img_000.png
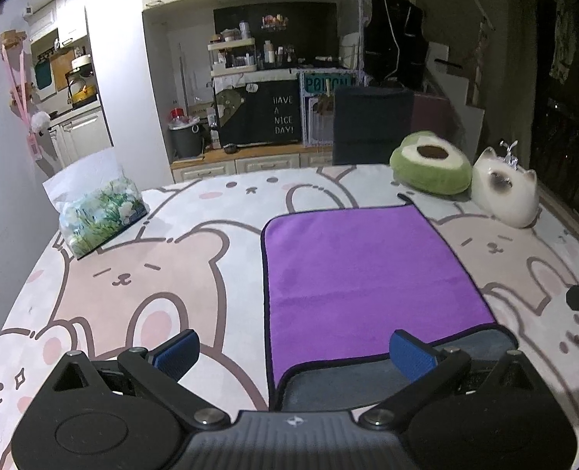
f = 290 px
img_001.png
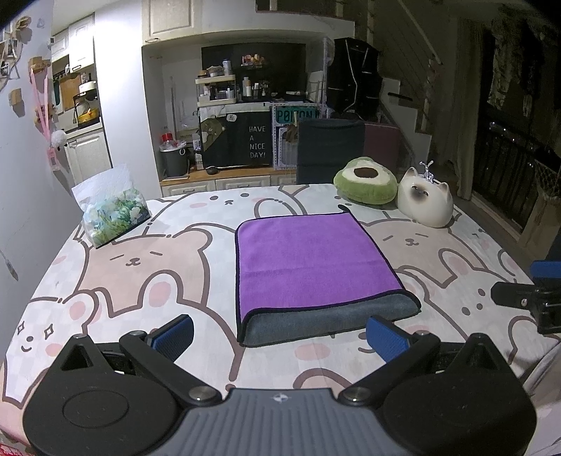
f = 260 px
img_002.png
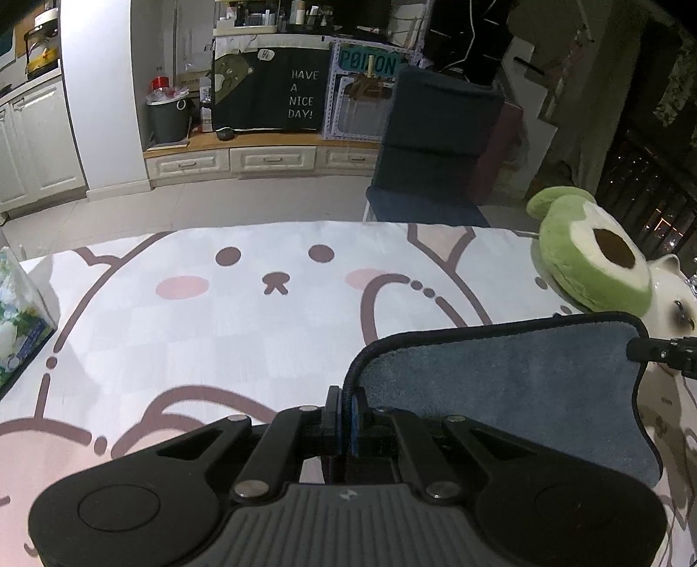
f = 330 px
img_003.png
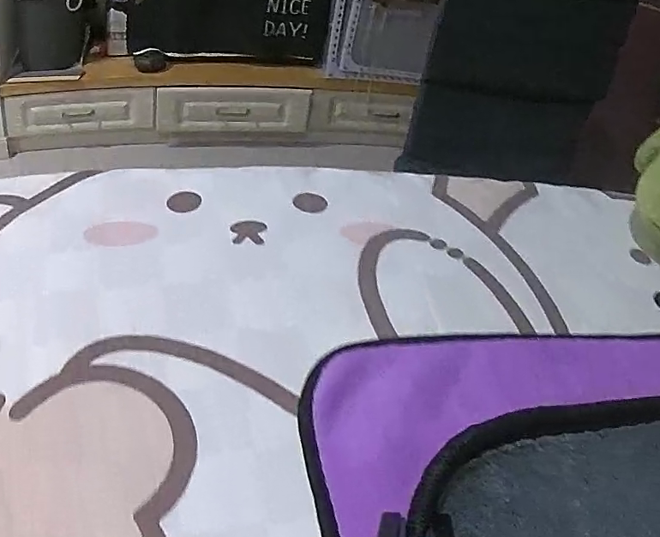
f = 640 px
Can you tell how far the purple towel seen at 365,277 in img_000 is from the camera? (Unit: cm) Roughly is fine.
Around 37 cm.

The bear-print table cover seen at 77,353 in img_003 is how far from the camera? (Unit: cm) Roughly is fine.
Around 32 cm.

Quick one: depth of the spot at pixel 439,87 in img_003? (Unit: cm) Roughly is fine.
Around 110 cm.

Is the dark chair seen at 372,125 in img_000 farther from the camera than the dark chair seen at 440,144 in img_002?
Yes.

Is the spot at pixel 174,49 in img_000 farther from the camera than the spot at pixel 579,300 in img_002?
Yes.

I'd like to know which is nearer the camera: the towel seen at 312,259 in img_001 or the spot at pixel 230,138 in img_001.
The towel seen at 312,259 in img_001.

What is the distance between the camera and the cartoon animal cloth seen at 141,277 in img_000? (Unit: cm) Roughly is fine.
Around 40 cm.

